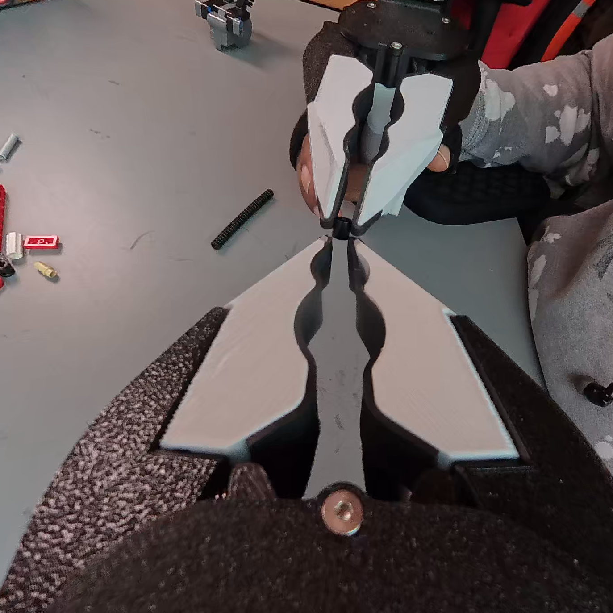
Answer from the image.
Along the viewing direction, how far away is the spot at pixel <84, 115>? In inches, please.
12.2 inches
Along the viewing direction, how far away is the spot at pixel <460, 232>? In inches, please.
12.2 inches
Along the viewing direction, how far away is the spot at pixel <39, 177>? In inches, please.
10.6 inches
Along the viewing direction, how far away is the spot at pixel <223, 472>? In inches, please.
2.6 inches
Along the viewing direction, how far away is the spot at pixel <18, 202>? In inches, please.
10.1 inches
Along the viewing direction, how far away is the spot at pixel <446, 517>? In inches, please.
2.0 inches
